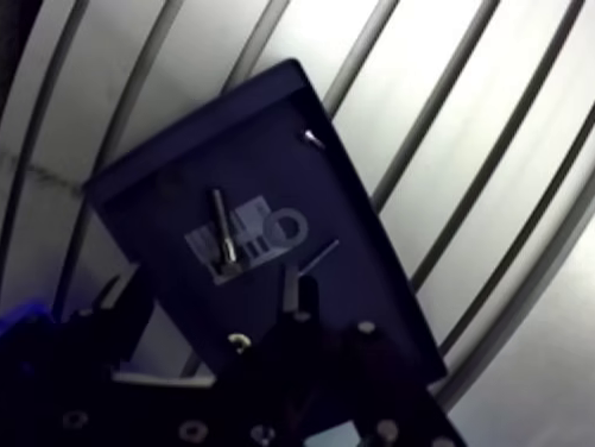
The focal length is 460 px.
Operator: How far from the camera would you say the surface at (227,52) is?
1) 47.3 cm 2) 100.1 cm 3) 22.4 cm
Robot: 3
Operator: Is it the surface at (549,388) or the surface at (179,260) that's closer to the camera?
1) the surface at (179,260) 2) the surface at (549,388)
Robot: 1
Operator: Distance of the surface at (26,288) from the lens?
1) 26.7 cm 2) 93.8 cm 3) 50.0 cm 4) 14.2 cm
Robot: 1
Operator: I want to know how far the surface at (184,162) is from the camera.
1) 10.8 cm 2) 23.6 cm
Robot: 2
